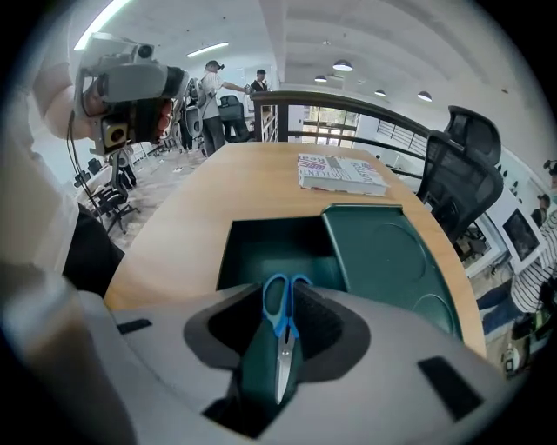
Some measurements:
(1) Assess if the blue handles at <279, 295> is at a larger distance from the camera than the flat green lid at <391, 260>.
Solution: Yes
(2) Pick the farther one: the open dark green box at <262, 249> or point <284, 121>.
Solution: Point <284, 121>
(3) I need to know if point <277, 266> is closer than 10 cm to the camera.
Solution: No
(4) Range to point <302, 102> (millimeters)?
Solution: 575 mm
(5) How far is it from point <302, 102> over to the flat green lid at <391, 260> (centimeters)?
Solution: 83.2 cm
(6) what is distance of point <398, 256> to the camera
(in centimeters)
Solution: 11.5 cm
